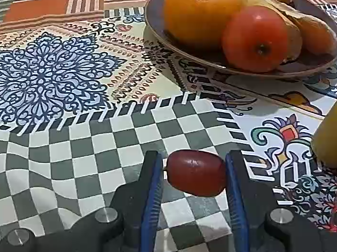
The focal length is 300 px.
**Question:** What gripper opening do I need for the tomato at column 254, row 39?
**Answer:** About 1.8 in, judging by the image.

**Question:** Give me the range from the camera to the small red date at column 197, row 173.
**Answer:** About 4.4 in.

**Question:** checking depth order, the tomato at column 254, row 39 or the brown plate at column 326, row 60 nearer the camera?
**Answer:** The tomato, by the look of it.

